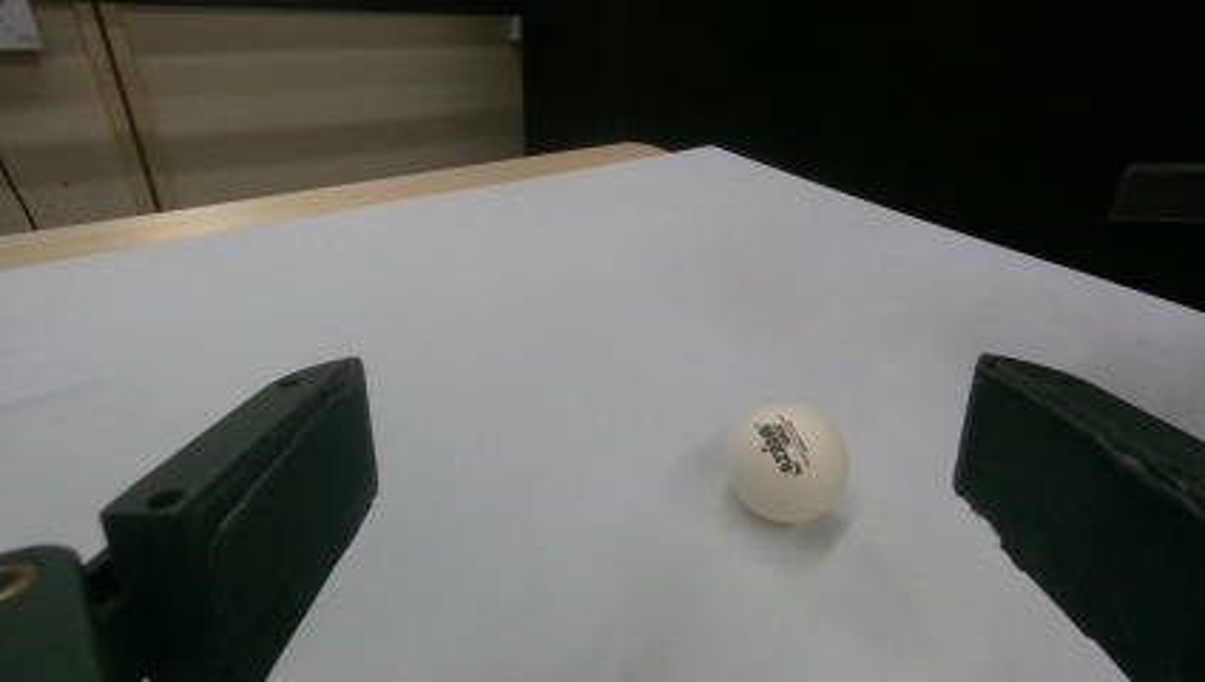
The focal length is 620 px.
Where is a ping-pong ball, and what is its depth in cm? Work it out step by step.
Pixel: (788, 464)
Opposite edges: (728, 463), (845, 463)
Apparent size = 845 - 728 = 117 px
Real size ≈ 3.6 cm
Depth = focal length · real size / apparent size = 620 · 3.6 / 117 = 19.1 cm
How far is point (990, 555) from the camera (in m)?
0.212
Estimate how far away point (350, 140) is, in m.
1.465
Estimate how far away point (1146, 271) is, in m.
0.677
